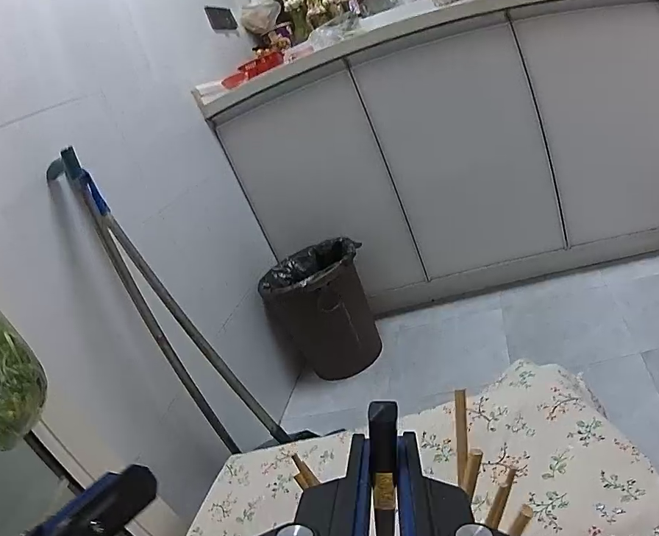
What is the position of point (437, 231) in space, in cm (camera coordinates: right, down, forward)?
(28.4, -10.0, 118.3)

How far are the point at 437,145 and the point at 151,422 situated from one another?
0.888 metres

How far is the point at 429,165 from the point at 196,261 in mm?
607

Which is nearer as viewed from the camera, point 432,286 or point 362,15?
point 432,286

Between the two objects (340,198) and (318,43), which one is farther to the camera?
(318,43)

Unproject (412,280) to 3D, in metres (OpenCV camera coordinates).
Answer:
(0.233, 0.033, 1.268)

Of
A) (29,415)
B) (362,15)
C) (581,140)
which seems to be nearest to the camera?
(29,415)

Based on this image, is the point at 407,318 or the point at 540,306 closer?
the point at 540,306

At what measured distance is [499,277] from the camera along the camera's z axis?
3.940 feet

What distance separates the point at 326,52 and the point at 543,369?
2.830ft

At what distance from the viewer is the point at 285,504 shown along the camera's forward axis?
504mm

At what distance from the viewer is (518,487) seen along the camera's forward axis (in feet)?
1.275

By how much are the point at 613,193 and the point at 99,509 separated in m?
1.227

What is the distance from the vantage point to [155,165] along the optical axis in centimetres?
94.1

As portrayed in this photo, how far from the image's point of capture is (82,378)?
634 mm

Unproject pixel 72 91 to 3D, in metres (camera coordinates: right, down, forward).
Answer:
(-0.508, -0.361, 0.740)

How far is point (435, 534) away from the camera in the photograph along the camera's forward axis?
0.070 m

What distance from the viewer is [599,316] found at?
948mm

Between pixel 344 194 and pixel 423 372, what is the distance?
503mm

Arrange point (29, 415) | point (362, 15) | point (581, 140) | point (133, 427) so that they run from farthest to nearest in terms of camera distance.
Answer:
point (362, 15)
point (581, 140)
point (133, 427)
point (29, 415)

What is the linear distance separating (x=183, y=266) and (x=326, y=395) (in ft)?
1.610

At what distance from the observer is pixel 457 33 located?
93.8 centimetres

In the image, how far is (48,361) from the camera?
580 mm
